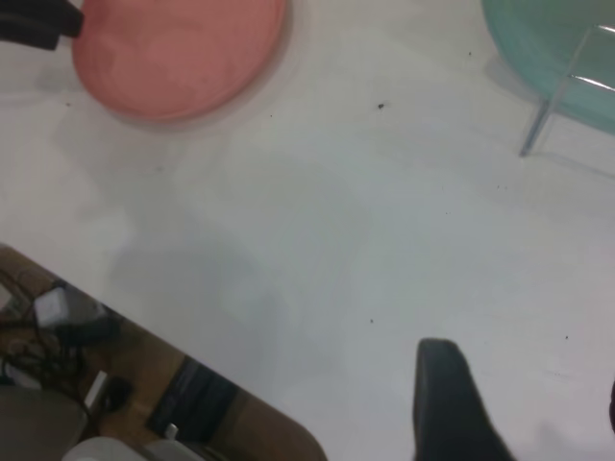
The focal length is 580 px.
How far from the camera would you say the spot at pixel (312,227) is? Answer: 45.2 centimeters
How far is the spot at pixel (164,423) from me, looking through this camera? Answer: 134.0 centimeters
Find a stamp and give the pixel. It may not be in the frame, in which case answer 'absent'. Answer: absent
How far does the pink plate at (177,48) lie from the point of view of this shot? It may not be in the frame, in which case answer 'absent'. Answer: 54.2 centimeters
